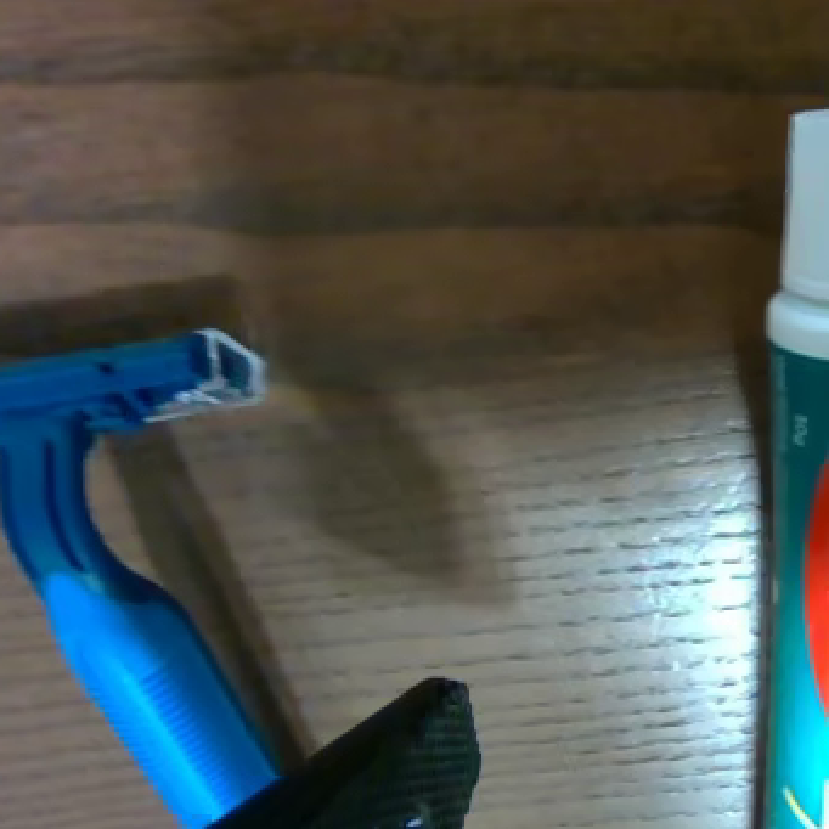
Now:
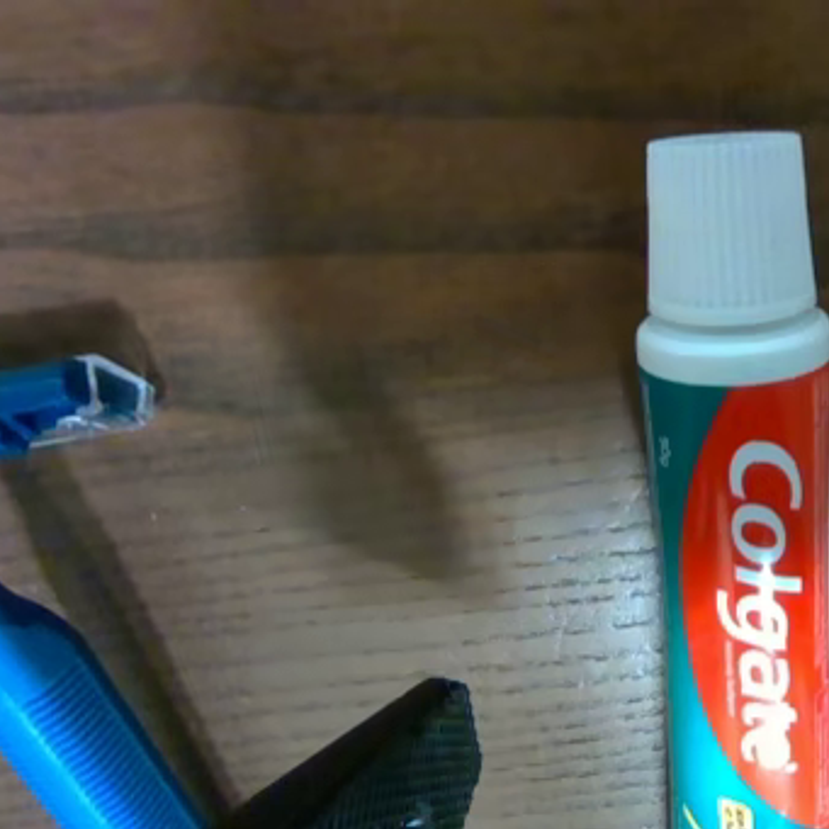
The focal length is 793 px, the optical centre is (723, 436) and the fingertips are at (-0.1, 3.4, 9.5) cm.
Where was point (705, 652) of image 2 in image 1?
[825, 633]
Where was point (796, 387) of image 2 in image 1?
out of view
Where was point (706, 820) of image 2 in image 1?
[809, 803]
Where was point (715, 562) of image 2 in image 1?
out of view
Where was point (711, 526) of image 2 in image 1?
out of view
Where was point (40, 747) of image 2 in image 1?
[152, 724]
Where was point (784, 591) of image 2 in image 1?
out of view
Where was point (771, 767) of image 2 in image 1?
out of view
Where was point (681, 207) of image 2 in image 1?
[825, 181]
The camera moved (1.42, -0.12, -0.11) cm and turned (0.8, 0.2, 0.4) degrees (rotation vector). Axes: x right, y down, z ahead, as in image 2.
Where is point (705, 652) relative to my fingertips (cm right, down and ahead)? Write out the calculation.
Match in image 1: (825, 633)
Lens distortion: small
Without the rotation = (825, 633) rotated by (-0.8, -0.2, -0.4) degrees = (824, 644)
Disparity in x = 824 - 705 = 119 px
Pixels from centre = 824 - 723 = 101 px
Depth = (focal length * move right - pixels from centre * move ahead) / disparity = (793 * 1.42 - 101 * (-0.11)) / 119 = (1126.06 - (-11.11)) / 119 = 1137.17 / 119 = 9.6 cm
Right of the camera = (x - centre x) * depth / focal length = (705 - 723) * 9.6 / 793 = -0.2 cm
Down from the camera = (y - centre y) * depth / focal length = (652 - 436) * 9.6 / 793 = 2.6 cm
From the fingertips = (right, down, depth) - fingertips = (-0.2, 2.6, 9.6) - (-0.1, 3.4, 9.5) = (-0.1, -0.8, 0.1) cm
Between the fingers? yes
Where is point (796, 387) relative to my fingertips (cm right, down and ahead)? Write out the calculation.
Match in image 1: out of view, so can't triangulate
Estimated depth: about 8.2 cm
Right of the camera = (x - centre x) * depth / focal length = (796 - 723) * 8.2 / 793 = 0.8 cm
Down from the camera = (y - centre y) * depth / focal length = (387 - 436) * 8.2 / 793 = -0.5 cm
From the fingertips = (right, down, depth) - fingertips = (0.8, -0.5, 8.2) - (-0.1, 3.4, 9.5) = (0.9, -3.9, -1.3) cm
Between the fingers? no
